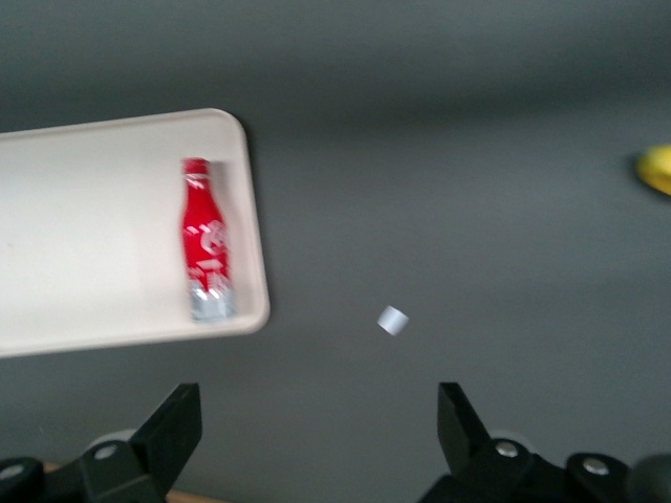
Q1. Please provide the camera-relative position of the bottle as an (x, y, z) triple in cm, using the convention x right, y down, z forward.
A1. (-15.3, -3.1, 45.2)

